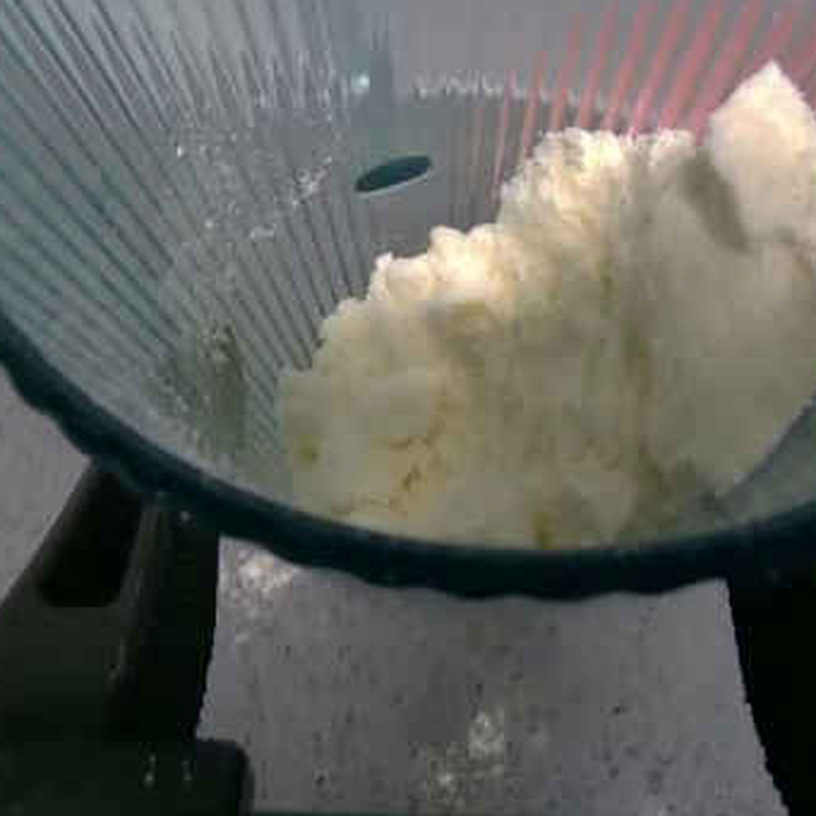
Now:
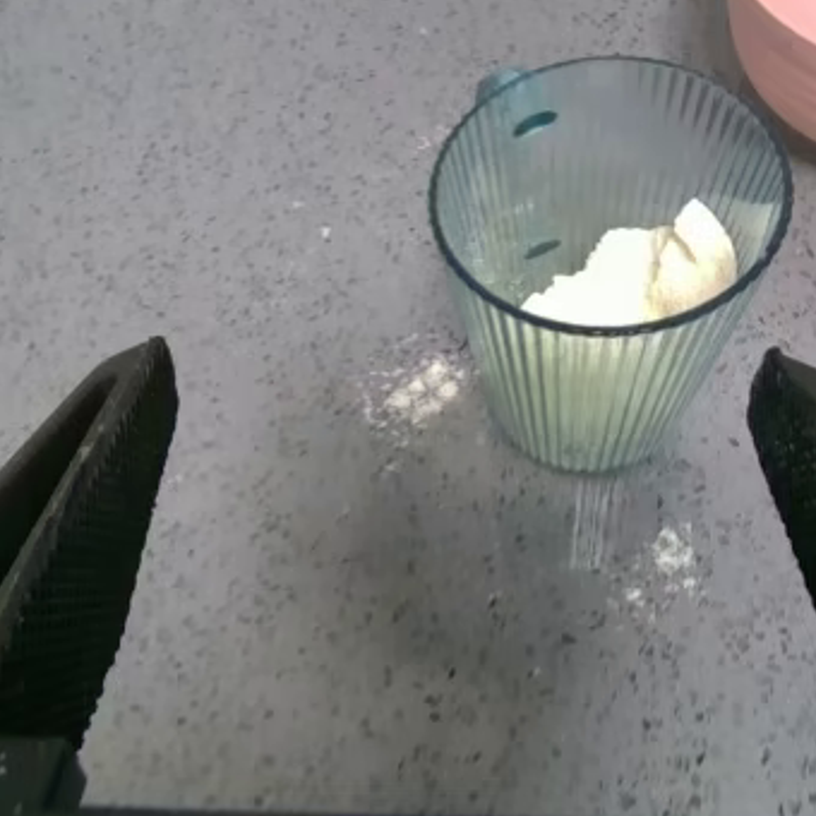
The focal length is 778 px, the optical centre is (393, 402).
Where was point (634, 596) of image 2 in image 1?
[447, 781]
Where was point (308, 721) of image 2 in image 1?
out of view
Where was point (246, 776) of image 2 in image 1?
out of view
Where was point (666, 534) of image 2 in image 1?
[481, 720]
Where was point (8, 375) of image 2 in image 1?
out of view
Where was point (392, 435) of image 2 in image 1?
[244, 604]
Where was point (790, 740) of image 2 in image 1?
out of view
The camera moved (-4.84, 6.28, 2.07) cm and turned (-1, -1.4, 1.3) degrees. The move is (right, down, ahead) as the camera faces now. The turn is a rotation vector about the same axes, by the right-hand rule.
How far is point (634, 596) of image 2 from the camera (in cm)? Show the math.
Match in image 1: (447, 781)
Lens distortion: small
Corrected for the turn = (447, 781) rotated by (1, 1.4, -1.3) degrees = (474, 764)
Parallax in y = 764 - 596 = 168 px
Pixels from centre = 764 - 402 = 362 px
Depth = (focal length * move down - pixels from centre * move ahead) / parallax = (778 * 6.28 - 362 * 2.07) / 168 = (4885.84 - 749.34) / 168 = 4136.5 / 168 = 24.6 cm
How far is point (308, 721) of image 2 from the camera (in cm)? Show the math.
Match in image 1: out of view, so can't triangulate
Depth: about 24.6 cm
